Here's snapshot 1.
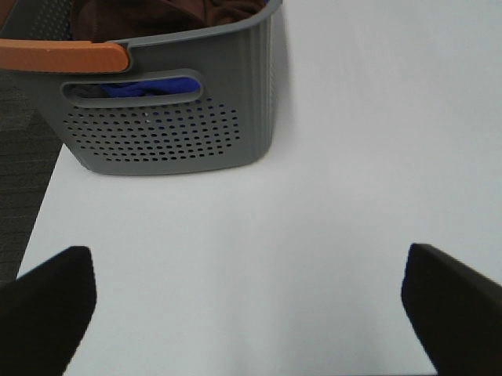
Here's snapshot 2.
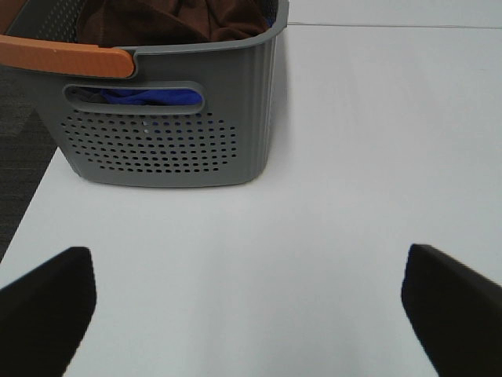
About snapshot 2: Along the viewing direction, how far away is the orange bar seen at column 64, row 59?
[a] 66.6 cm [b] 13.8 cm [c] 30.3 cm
c
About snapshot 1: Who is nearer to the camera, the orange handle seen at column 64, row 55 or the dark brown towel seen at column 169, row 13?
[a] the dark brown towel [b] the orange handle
b
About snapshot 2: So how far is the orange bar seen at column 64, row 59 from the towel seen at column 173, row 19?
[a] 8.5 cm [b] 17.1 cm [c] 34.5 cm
b
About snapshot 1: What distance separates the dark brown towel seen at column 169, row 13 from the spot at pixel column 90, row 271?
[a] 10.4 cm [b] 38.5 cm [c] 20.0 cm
b
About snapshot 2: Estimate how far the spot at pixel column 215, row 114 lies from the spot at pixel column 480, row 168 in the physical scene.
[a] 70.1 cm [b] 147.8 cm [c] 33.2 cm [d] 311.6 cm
c
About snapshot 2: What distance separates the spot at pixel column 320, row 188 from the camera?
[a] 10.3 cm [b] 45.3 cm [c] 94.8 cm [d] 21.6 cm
b
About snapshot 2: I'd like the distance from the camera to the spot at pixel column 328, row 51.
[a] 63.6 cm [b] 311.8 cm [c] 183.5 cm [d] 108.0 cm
a
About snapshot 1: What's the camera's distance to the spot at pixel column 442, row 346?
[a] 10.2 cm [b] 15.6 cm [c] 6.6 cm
a
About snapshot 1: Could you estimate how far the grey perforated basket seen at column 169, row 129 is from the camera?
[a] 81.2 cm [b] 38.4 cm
b
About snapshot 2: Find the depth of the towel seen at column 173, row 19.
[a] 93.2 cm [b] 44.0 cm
b
